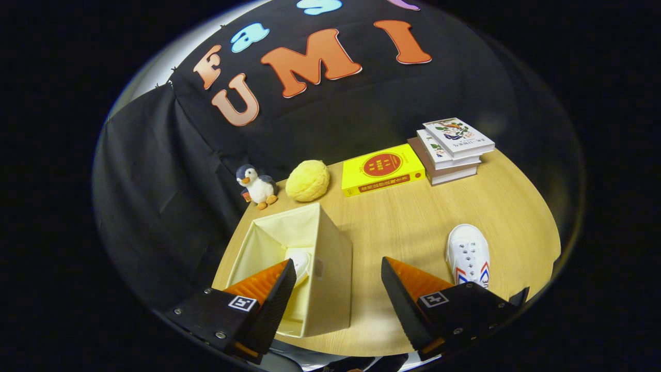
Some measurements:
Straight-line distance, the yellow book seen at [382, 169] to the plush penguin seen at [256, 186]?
Approx. 20 inches
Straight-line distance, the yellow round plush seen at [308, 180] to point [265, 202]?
Approx. 12 inches
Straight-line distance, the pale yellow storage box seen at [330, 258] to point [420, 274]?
Approx. 7 inches
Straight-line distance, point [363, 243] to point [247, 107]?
Approx. 34 inches
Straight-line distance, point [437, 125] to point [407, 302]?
Approx. 25 inches
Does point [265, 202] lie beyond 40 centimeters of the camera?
Yes
